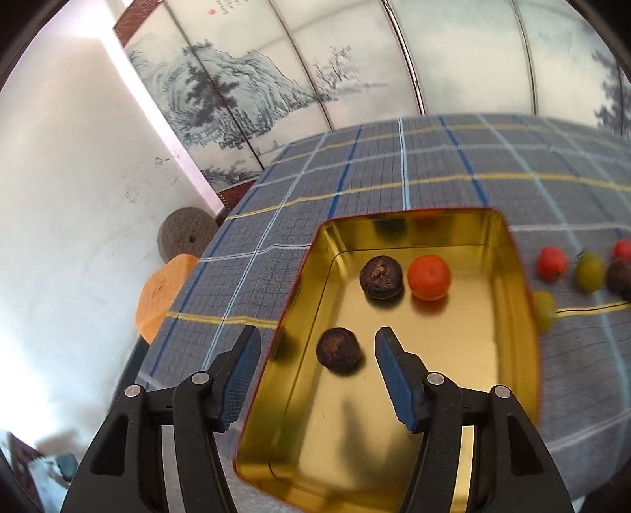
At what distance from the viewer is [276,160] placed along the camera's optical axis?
0.59m

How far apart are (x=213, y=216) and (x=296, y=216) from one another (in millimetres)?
1584

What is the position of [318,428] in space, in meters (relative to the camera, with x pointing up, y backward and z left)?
(-0.125, -0.157, -0.002)

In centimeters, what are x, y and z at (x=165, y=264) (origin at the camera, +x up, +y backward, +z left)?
(1.7, -135.8, 98.4)

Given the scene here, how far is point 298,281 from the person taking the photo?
197mm

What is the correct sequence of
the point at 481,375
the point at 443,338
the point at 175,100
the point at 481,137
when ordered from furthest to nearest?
the point at 175,100, the point at 481,137, the point at 443,338, the point at 481,375

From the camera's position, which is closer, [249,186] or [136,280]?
[136,280]

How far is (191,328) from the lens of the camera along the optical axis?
28.6 cm

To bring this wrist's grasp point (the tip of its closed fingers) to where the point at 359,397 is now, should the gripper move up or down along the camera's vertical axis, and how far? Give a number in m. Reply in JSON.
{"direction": "down", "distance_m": 0.065}

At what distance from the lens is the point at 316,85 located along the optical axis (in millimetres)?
889

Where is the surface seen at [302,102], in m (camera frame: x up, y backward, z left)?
(0.800, -0.982, 0.067)

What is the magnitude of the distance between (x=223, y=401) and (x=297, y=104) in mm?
1255

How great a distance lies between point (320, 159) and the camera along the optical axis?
483 mm

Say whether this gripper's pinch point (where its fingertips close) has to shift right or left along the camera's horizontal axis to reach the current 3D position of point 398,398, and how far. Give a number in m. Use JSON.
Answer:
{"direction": "right", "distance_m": 0.030}

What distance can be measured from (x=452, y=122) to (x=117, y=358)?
1836mm

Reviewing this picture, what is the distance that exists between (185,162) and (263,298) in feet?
5.34

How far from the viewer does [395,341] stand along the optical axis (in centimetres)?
9.7

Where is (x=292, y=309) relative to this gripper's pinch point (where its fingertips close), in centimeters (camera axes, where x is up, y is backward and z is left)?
(0.2, -5.7, 1.9)

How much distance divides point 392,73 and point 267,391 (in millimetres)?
1000

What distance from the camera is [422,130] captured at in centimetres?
42.1

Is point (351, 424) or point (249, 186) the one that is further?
point (249, 186)

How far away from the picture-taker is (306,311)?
0.686 ft

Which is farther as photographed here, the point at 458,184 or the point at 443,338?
the point at 458,184

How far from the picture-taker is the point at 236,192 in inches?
62.06

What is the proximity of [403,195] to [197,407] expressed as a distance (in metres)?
0.32

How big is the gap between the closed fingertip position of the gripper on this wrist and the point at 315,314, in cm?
9.2

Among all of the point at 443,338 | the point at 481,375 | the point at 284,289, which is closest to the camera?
the point at 481,375
